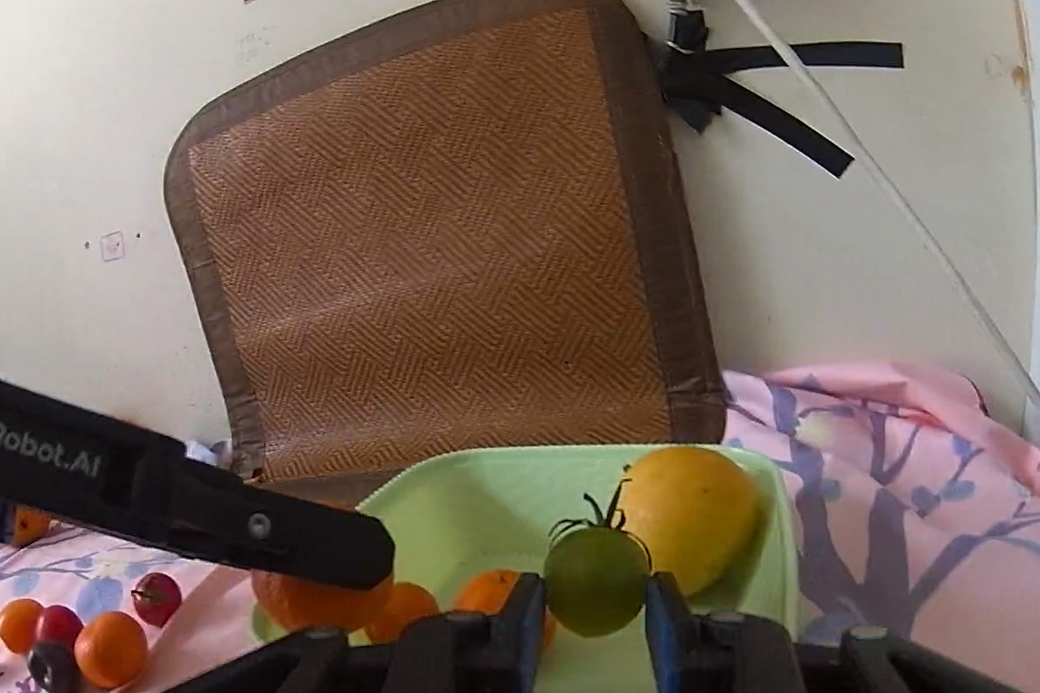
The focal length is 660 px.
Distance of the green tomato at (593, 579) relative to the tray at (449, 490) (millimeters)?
193mm
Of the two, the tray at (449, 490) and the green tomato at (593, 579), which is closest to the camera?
the green tomato
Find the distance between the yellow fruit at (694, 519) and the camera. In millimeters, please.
237mm
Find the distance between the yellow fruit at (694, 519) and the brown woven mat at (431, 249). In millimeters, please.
279mm
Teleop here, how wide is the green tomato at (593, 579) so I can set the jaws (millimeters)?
23mm
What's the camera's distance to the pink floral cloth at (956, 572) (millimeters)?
244mm
